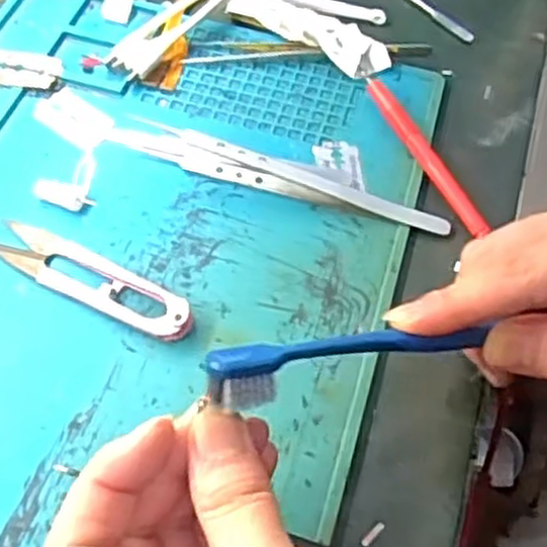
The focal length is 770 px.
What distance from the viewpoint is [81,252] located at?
0.342 meters

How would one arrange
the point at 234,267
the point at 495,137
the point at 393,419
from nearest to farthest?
the point at 393,419 < the point at 234,267 < the point at 495,137

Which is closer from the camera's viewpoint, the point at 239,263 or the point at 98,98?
the point at 239,263

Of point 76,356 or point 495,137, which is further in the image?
point 495,137

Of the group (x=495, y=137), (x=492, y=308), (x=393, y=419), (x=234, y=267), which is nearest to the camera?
(x=492, y=308)

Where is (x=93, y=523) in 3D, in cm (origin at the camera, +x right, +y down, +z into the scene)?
(-5.0, 6.9, 22.2)

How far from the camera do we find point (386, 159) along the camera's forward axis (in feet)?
1.229

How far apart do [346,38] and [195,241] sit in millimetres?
141

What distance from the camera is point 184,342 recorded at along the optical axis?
0.324m

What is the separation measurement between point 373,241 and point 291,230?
38 mm

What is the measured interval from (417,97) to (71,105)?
0.179 metres

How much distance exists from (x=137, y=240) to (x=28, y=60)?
12.8 cm

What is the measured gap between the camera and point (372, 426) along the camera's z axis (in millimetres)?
310

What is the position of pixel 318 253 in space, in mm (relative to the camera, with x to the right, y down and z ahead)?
(21, -9, 348)

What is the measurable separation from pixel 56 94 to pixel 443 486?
0.866 feet

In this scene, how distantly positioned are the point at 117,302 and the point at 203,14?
0.179 m

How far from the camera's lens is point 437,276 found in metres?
0.342

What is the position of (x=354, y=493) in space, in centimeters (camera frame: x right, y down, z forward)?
(3.1, 8.3, 29.7)

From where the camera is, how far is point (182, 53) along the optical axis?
40.9 cm

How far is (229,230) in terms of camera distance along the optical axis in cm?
35.3

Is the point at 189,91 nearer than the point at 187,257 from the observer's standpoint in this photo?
No

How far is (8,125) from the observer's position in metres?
0.380

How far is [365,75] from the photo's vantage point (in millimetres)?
399
